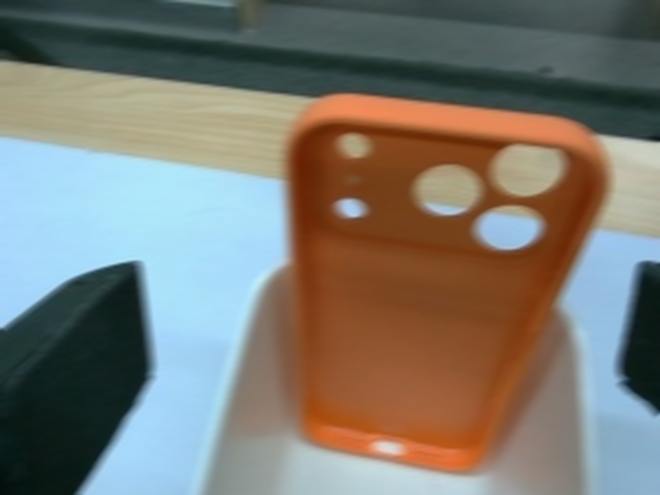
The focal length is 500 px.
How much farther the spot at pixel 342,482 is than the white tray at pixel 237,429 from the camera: 6.1 cm.
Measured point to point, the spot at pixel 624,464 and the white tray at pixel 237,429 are 16.3 cm apart.
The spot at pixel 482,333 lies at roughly 15.4 cm from the camera.
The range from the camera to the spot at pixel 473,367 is 16.5 cm.
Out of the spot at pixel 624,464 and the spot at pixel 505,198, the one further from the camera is the spot at pixel 624,464.
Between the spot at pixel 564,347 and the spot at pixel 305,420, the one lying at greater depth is the spot at pixel 305,420.
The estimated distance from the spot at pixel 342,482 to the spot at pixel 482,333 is 9.6 cm.
